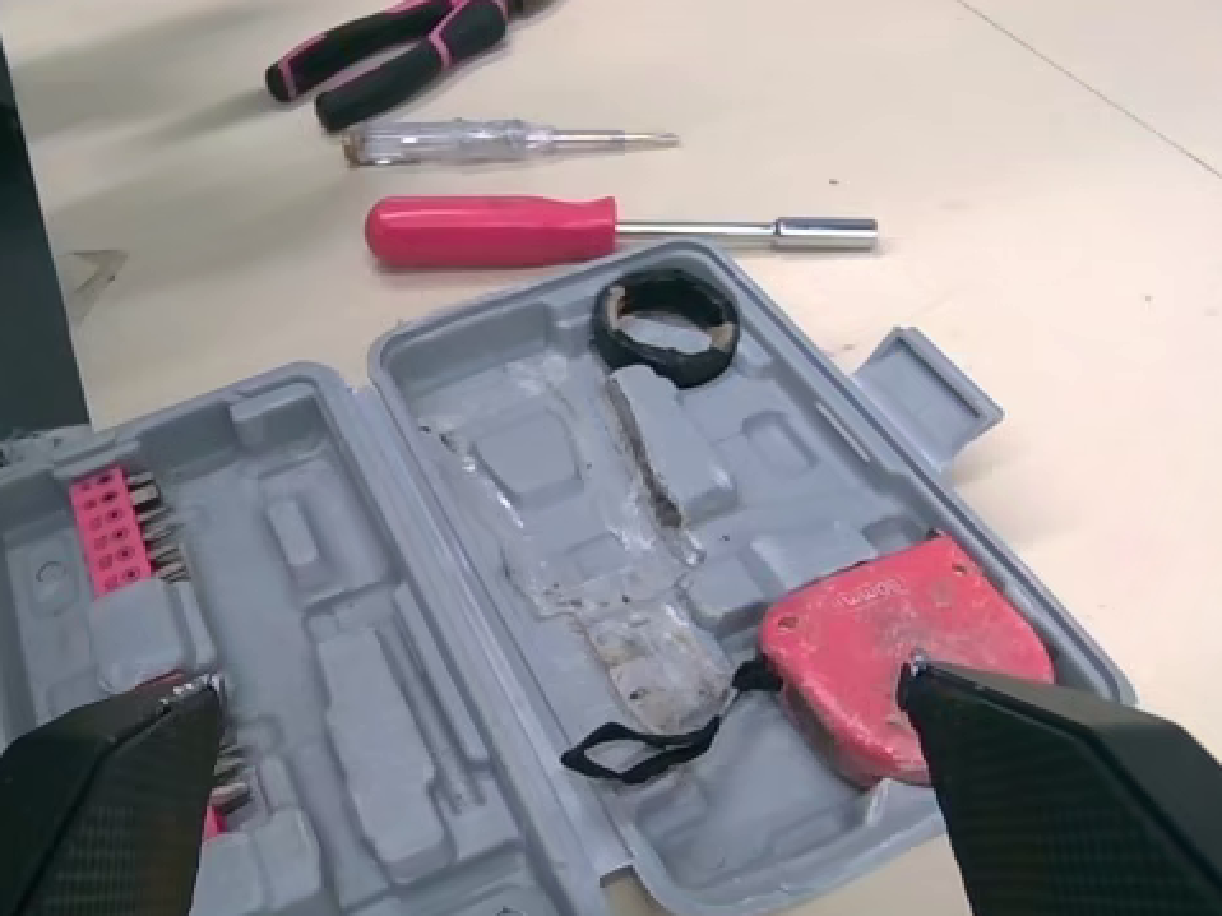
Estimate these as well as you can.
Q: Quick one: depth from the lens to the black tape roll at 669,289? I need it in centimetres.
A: Close to 32.2 cm.
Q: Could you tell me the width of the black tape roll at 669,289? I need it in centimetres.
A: I'd say 4.5 cm.
